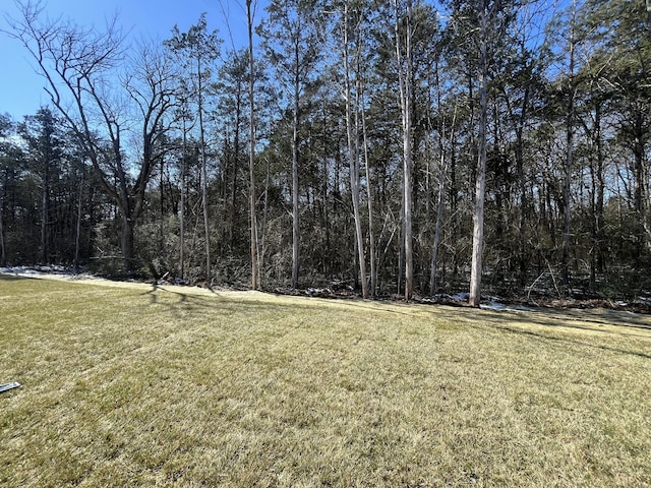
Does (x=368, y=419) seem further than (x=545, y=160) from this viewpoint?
No

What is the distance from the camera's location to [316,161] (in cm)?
1343

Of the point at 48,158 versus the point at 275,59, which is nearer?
the point at 275,59

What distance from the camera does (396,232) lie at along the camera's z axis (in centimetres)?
1179

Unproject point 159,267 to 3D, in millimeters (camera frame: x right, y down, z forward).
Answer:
(-7247, 1042, 12875)

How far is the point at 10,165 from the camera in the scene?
62.9 ft

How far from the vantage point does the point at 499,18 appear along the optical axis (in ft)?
26.8

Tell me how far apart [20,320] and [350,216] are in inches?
410

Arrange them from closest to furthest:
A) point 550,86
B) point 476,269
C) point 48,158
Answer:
point 476,269 → point 550,86 → point 48,158

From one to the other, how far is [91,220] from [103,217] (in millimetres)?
2624

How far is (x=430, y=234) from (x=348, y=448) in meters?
9.90

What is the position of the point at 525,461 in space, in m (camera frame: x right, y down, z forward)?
(1.23, 1.34, 1.82)

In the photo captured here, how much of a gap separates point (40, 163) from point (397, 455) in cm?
2627

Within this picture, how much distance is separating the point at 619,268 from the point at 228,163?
17.2 metres

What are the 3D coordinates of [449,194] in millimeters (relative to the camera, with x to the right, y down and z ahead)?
(4938, -1971, 11805)

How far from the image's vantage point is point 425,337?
14.5 feet

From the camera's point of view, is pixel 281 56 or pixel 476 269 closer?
pixel 476 269

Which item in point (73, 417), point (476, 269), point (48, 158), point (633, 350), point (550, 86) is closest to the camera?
point (73, 417)

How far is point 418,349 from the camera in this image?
386 centimetres

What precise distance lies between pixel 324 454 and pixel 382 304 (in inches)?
236

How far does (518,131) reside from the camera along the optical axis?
35.1 feet

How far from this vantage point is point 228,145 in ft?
51.7

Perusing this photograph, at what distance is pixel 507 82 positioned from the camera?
10234 millimetres
